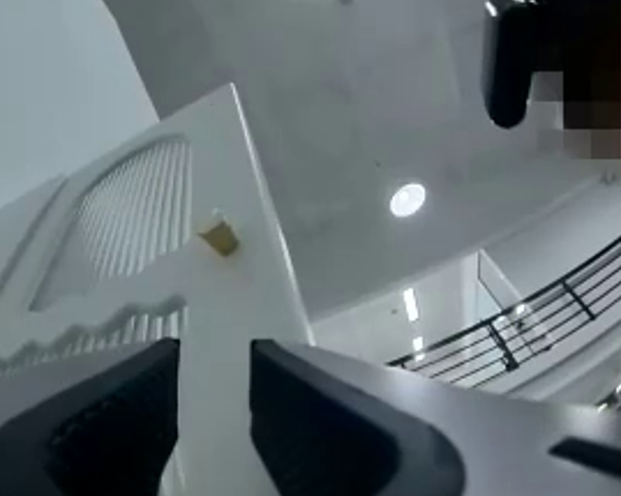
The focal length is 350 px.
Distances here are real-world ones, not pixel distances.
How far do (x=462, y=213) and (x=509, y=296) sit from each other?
5.079 feet

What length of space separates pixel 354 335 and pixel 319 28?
17.457 feet

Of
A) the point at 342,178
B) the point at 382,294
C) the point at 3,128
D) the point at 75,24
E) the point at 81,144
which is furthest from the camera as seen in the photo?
the point at 382,294

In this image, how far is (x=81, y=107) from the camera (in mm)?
973

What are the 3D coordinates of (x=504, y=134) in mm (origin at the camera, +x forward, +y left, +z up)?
(5480, -3251, 1700)

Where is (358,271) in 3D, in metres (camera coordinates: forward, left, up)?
(6.431, -0.857, -0.412)

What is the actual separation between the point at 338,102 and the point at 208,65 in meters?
1.88

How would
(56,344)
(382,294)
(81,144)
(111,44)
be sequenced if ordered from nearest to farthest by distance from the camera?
(56,344) → (81,144) → (111,44) → (382,294)

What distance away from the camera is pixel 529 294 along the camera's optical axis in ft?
17.81

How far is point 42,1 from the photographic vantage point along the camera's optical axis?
839mm

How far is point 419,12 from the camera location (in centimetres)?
407.2

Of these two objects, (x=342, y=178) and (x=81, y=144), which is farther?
(x=342, y=178)

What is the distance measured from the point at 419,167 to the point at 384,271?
190.7 cm

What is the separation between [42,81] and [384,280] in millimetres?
6227

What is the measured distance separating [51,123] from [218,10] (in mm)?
3727

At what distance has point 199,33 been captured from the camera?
364.4 cm

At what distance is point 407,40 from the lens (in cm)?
430.0

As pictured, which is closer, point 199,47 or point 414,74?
point 199,47

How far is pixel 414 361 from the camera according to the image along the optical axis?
5.87 metres

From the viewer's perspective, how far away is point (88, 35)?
3.838 ft

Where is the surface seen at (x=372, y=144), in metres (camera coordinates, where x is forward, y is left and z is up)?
(5.219, -0.977, 1.529)

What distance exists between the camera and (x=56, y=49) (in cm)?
88.4
